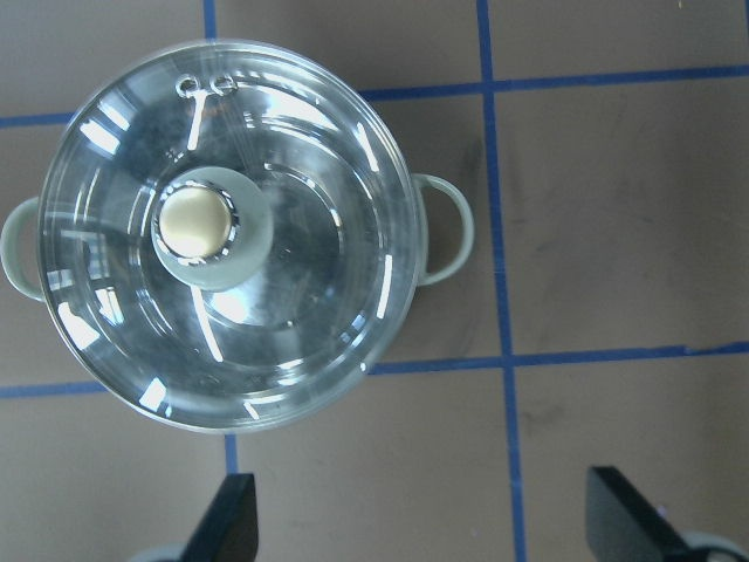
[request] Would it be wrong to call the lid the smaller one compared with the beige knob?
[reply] Yes
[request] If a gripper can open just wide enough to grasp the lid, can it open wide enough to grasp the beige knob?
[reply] Yes
